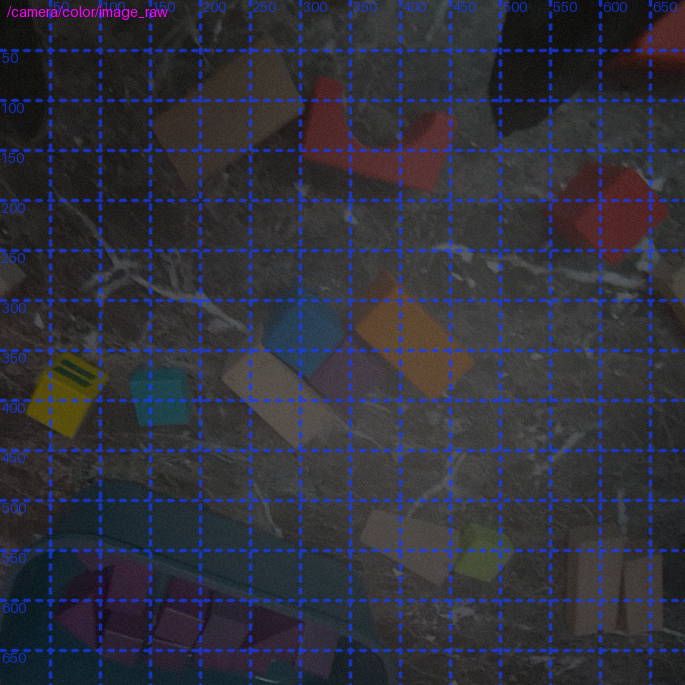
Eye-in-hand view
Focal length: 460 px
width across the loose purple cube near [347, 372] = 3.4 centimetres.
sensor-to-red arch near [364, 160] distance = 19.9 centimetres.
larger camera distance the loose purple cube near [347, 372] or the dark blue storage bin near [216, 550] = The dark blue storage bin.
